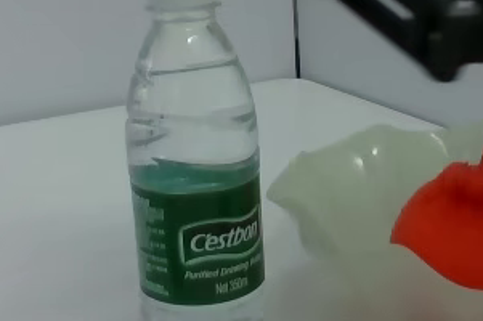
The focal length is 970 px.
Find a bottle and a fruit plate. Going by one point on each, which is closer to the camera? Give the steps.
Bottle: at (193, 130), depth: about 41.5 cm
Fruit plate: at (345, 191), depth: about 54.7 cm
Compare the depths: 41.5 < 54.7
Closer: bottle
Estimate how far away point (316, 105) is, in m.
0.864
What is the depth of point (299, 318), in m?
0.479
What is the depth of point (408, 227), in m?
0.462
